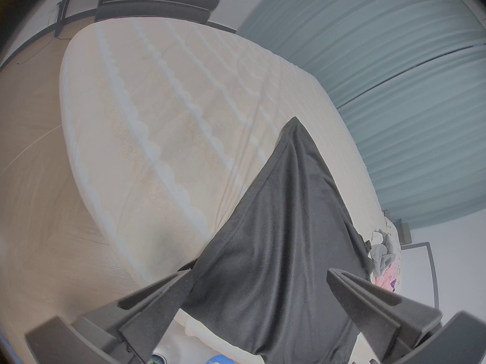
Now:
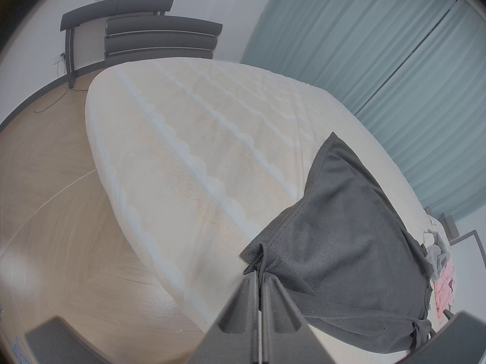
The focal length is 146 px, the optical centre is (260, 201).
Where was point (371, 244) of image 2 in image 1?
[304, 227]
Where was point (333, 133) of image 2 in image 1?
[295, 117]
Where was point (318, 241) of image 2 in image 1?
[241, 213]
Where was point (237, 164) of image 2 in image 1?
[179, 132]
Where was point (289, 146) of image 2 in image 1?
[240, 122]
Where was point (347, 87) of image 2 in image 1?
[338, 79]
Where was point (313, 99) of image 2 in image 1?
[294, 81]
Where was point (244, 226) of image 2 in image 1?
[171, 188]
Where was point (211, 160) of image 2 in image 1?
[155, 126]
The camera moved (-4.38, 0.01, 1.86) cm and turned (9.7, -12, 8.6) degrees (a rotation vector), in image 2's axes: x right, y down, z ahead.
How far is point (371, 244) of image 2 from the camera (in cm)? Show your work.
Match in image 1: (304, 227)
Lens distortion: too large to triangulate
Estimated depth ~ 18.4 cm
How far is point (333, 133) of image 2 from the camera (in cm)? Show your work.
Match in image 1: (295, 117)
Lens distortion: too large to triangulate
Estimated depth ~ 29.3 cm
